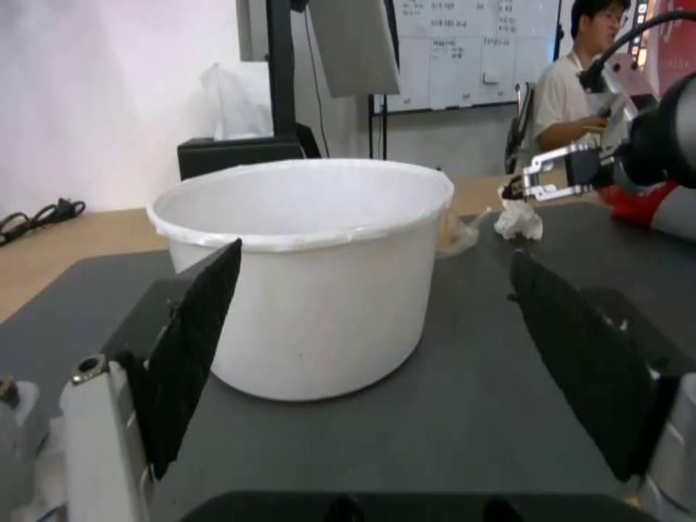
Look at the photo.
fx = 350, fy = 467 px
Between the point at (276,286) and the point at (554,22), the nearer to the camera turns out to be the point at (276,286).
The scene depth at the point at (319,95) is 113 inches.
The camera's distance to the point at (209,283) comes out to 4 inches.
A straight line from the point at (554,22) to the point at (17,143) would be 139 inches long.
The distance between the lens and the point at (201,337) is 4 inches.
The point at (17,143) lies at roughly 25 inches from the camera.
